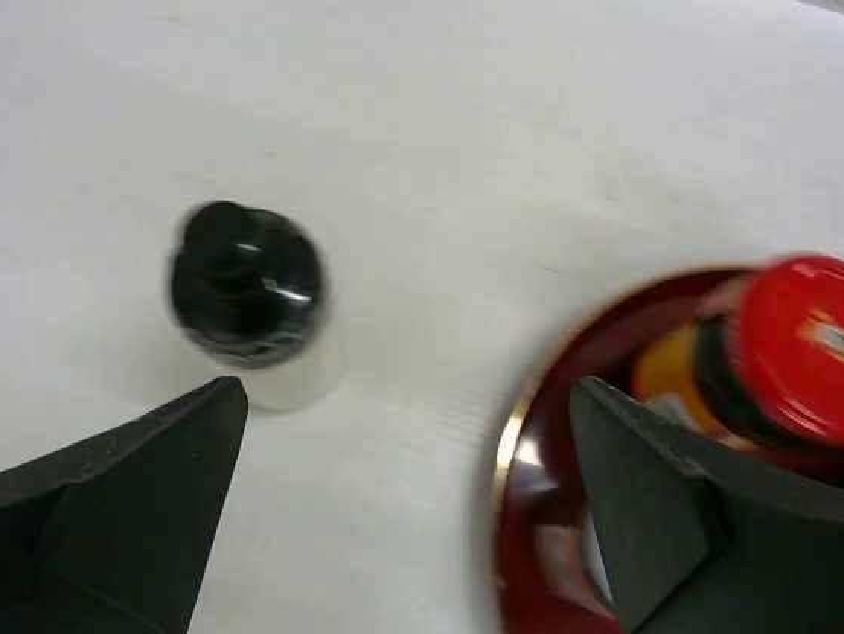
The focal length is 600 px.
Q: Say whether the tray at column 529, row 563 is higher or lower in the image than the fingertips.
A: Lower
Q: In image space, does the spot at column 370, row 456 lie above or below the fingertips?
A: Below
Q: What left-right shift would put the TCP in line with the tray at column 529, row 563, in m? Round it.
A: Right: 0.06 m
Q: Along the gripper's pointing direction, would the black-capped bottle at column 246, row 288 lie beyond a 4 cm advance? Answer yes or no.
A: Yes
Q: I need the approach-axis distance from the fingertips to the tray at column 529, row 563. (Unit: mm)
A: 13 mm
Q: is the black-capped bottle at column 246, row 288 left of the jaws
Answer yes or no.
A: Yes
